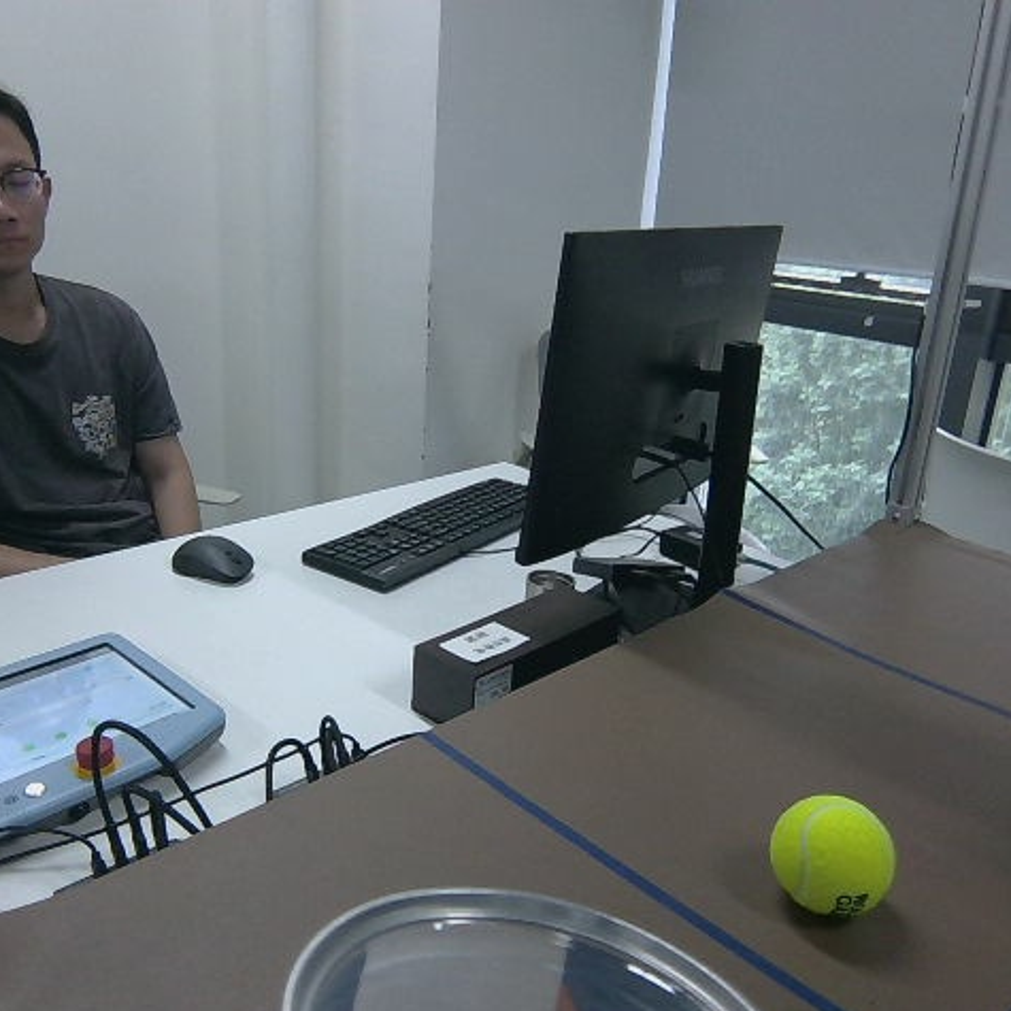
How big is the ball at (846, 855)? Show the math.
Real span ≈ 6.7 cm
Edge pixels: (771, 855), (895, 855)
Apparent span = 895 - 771 = 124 px
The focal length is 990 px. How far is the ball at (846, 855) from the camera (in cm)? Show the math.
Distance from the camera = focal length · real span / apparent span = 990 · 6.7 / 124 = 53.5 cm
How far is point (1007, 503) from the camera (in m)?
1.826
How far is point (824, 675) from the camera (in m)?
0.850
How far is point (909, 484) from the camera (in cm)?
121.2
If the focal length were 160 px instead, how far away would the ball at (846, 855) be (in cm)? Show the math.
Distance from the camera = focal length · real span / apparent span = 160 · 6.7 / 124 = 8.6 cm
